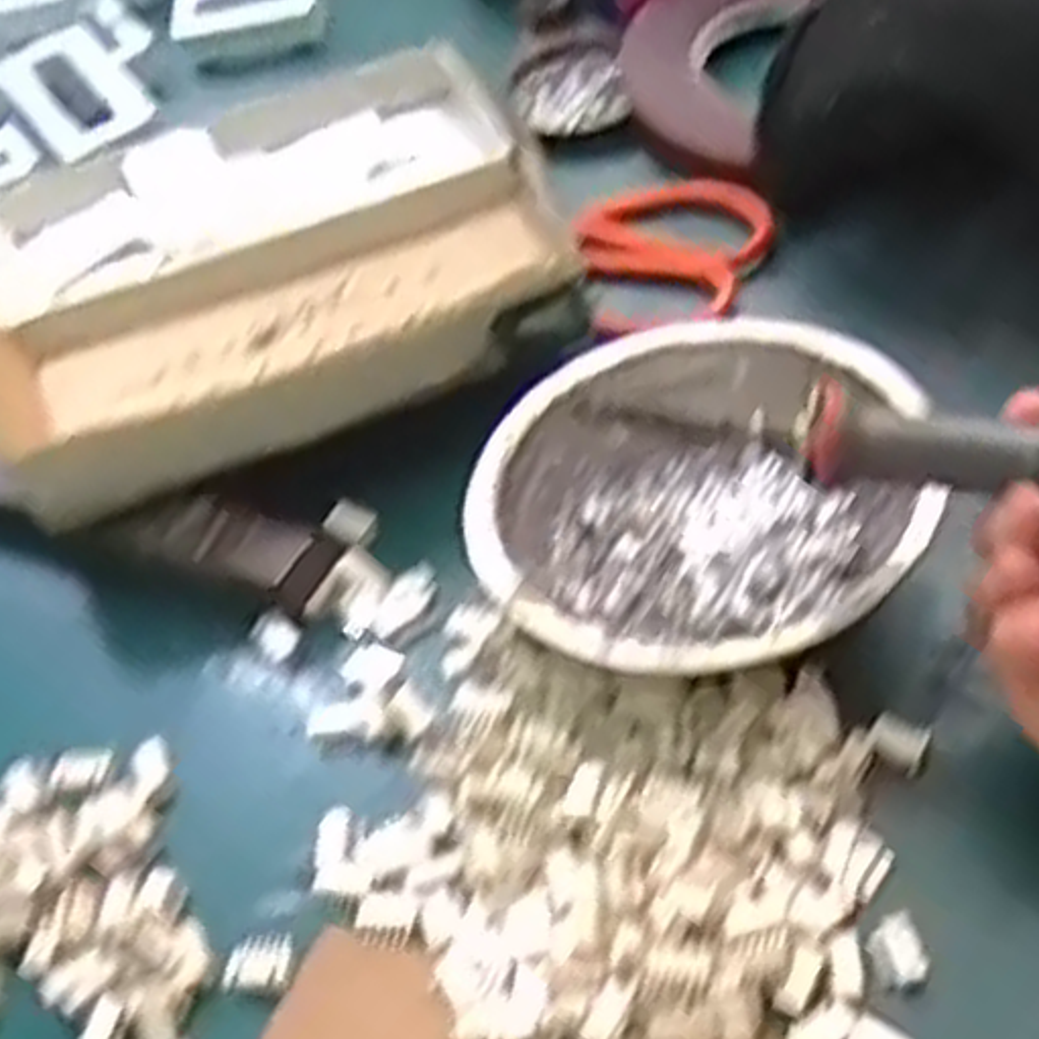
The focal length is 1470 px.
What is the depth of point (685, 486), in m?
0.398
